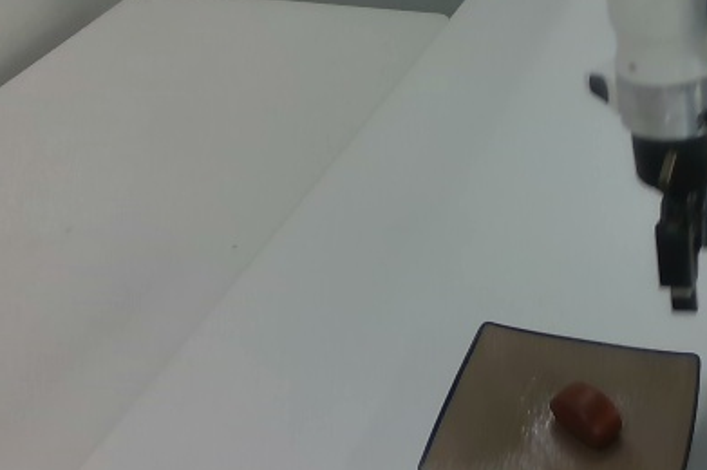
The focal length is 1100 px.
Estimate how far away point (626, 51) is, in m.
0.820
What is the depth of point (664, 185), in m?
0.875
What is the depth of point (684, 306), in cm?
92.2
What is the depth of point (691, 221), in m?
0.887
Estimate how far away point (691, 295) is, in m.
0.919
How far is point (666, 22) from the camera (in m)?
0.780
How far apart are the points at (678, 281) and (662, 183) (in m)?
0.080
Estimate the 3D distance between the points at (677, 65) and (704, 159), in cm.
9.0
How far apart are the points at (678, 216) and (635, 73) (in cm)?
12.8
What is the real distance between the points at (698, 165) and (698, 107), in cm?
5.5
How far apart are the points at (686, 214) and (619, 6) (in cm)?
18.3
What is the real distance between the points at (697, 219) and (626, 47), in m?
0.165
